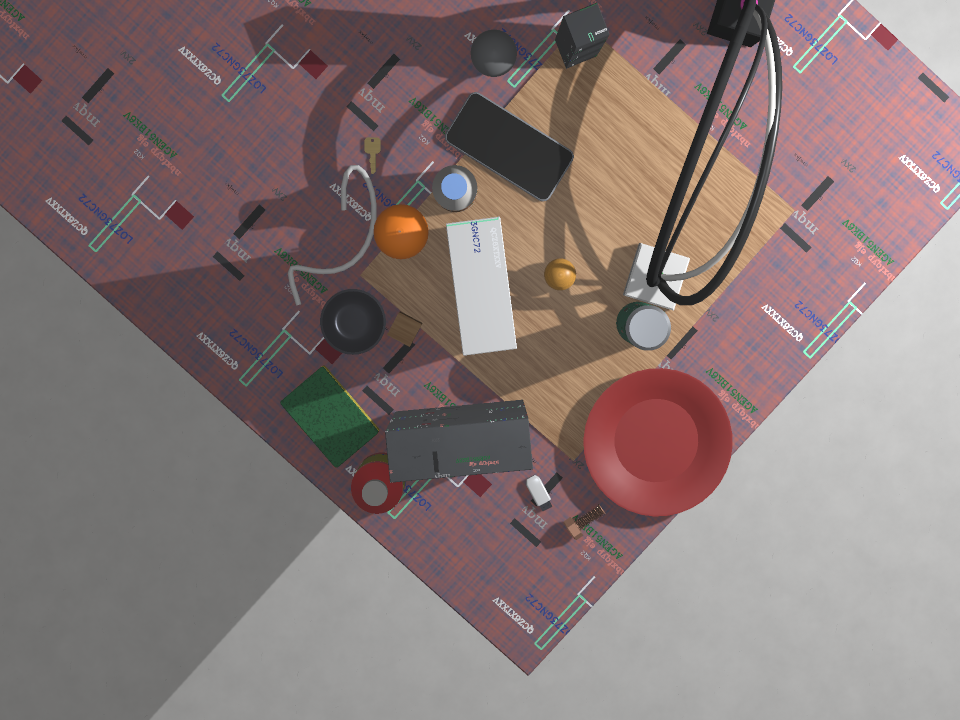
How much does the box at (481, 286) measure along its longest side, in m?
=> Roughly 0.15 metres.
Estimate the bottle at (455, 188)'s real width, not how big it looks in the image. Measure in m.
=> Roughly 0.05 metres.
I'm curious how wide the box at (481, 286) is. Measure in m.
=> Roughly 0.06 metres.
